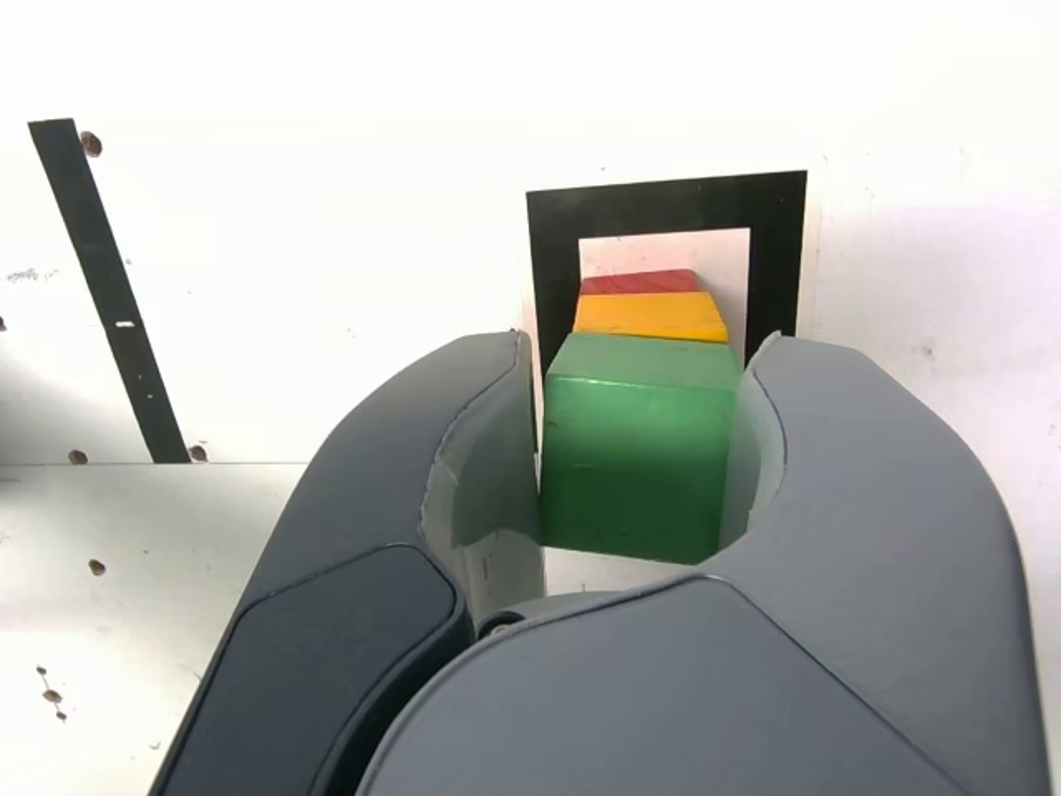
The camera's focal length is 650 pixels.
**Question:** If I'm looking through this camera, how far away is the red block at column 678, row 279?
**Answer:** 22.7 centimeters

